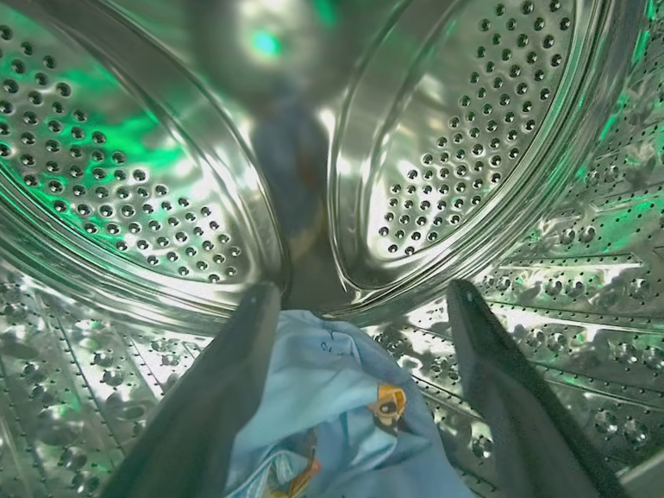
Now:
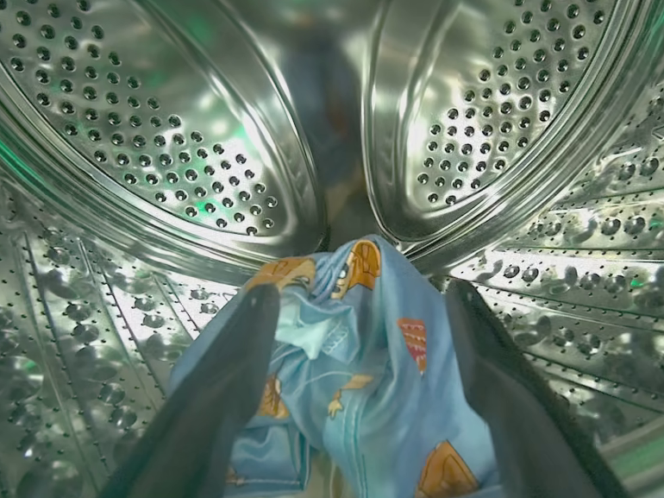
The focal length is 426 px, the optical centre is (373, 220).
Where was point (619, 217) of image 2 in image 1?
[561, 279]
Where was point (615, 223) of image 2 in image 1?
[557, 284]
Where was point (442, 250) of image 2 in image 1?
[400, 298]
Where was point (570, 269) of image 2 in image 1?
[518, 325]
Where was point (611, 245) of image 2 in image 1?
[554, 305]
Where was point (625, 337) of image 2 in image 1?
[565, 393]
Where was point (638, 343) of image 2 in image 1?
[576, 400]
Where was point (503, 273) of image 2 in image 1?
hidden
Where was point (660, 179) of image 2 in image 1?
[596, 247]
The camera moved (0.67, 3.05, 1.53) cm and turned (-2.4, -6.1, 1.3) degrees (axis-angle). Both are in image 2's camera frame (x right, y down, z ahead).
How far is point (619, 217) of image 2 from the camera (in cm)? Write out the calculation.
Match in image 1: (561, 279)
Lens distortion: small
Corrected for the turn = (561, 279) rotated by (2.4, 6.1, -1.3) degrees = (618, 259)
Disparity in y = 259 - 217 = 42 px
Pixels from centre = 259 - 220 = 39 px
Depth = (focal length · move down - pixels from centre · move ahead) / disparity = (426 · 3.05 - 39 · 1.53) / 42 = (1299.3 - 59.67) / 42 = 1239.63 / 42 = 29.5 cm
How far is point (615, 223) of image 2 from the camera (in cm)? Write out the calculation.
Match in image 1: (557, 284)
Lens distortion: small
Corrected for the turn = (557, 284) rotated by (2.4, 6.1, -1.3) degrees = (614, 264)
Disparity in y = 264 - 223 = 41 px
Pixels from centre = 264 - 220 = 44 px
Depth = (focal length · move down - pixels from centre · move ahead) / disparity = (426 · 3.05 - 44 · 1.53) / 41 = (1299.3 - 67.32) / 41 = 1231.98 / 41 = 30.0 cm
